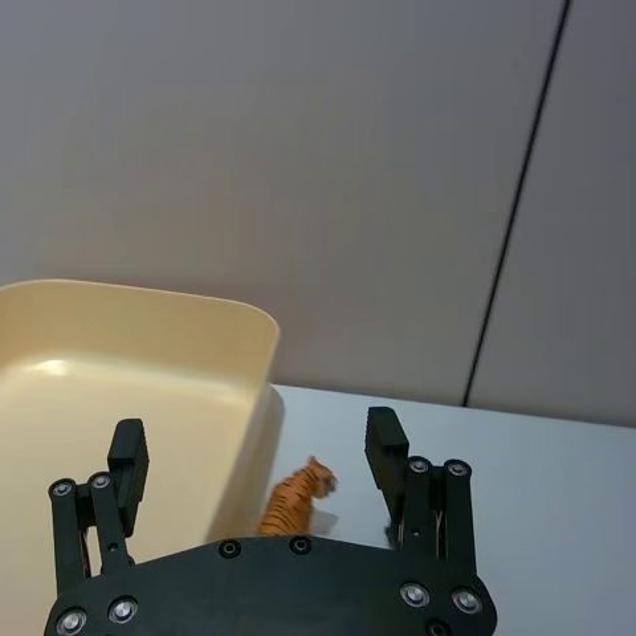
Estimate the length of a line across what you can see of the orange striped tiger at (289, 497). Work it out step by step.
Actual size: about 2.4 cm
Endpoints: (274, 489), (312, 511)
Size in the image = sqrt((312 - 274)^2 + (511 - 489)^2) = 44 px
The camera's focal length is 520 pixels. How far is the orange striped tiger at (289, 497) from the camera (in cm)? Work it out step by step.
Distance = focal length * actual size / size in the image = 520 * 2.4 / 44 = 28.4 cm
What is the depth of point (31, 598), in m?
0.287
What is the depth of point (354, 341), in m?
0.434
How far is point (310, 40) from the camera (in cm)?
33.3
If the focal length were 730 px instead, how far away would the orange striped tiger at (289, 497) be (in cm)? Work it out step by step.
Distance = focal length * actual size / size in the image = 730 * 2.4 / 44 = 39.8 cm
